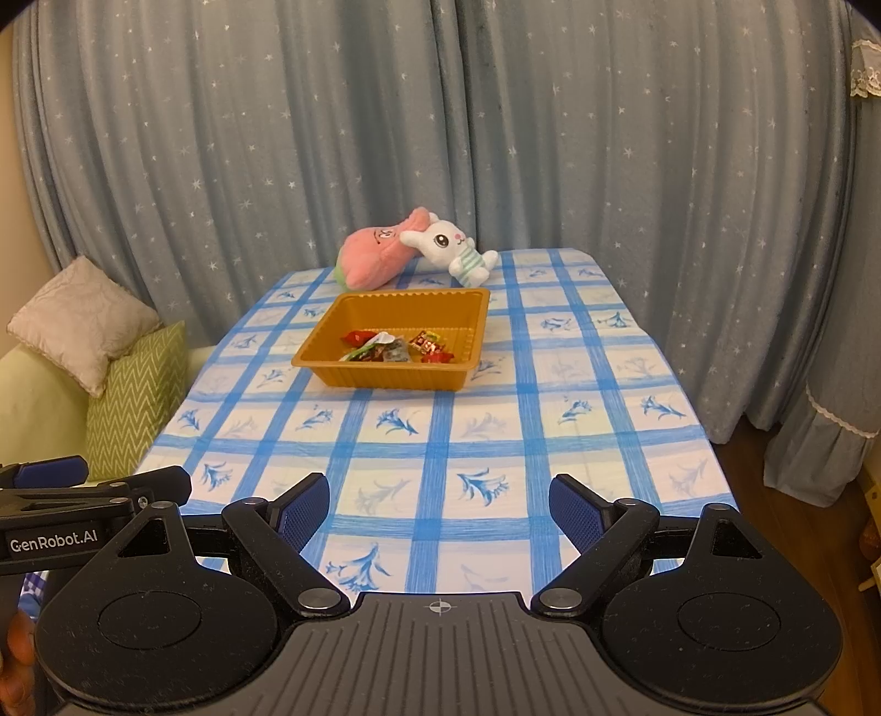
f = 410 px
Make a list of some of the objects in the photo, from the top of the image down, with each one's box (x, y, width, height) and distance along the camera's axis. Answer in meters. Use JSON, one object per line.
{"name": "pink plush toy", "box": [334, 207, 104, 84], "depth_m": 0.797}
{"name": "white bunny plush toy", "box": [400, 220, 99, 68], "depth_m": 0.771}
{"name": "orange plastic basket", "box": [291, 288, 199, 103], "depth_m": 0.683}
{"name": "green patterned pillow", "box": [86, 322, 101, 159], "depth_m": 0.919}
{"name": "small snack packet", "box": [409, 330, 36, 25], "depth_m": 0.637}
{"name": "small snack packet", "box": [342, 330, 35, 18], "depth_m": 0.666}
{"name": "small snack packet", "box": [340, 332, 56, 29], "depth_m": 0.627}
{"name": "small snack packet", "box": [383, 337, 27, 25], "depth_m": 0.623}

